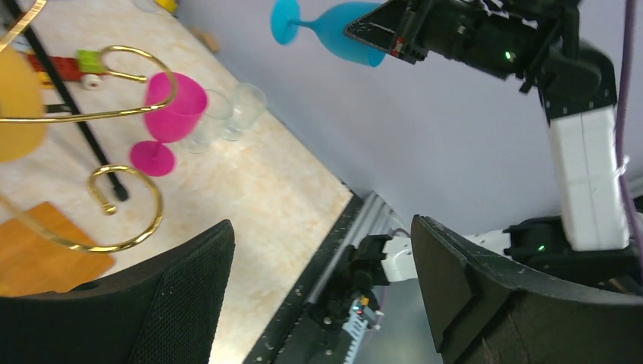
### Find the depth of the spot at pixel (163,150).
~58.9 cm

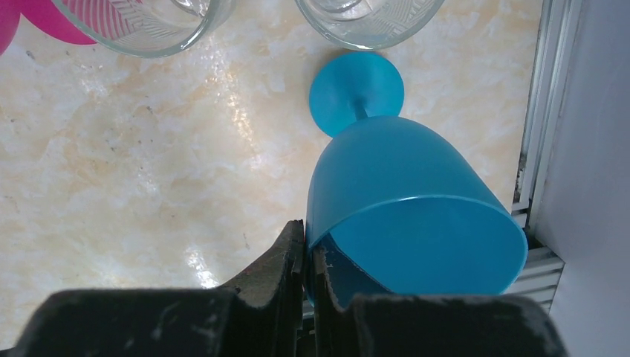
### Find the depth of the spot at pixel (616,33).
~26.3 cm

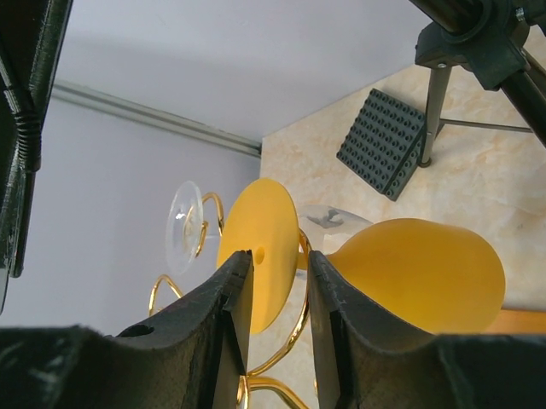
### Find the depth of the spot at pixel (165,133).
~81.1 cm

